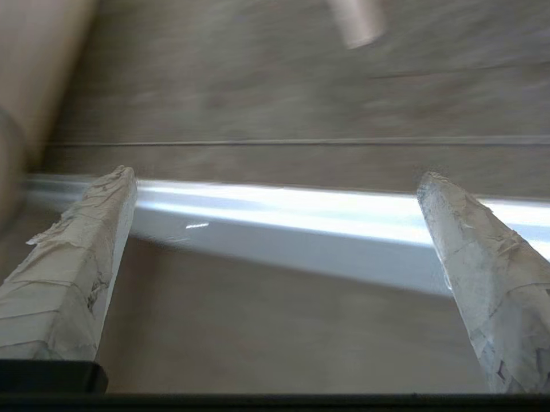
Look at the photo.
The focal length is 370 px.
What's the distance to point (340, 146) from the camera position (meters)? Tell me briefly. Somewhere near 0.44 meters.
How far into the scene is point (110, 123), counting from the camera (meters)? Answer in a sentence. I'd say 0.66 meters.
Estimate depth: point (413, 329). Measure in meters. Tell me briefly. Around 1.19 meters.
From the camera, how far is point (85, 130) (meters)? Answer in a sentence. I'd estimate 0.69 meters.
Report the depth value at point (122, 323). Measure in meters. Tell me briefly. 1.66 meters, roughly.
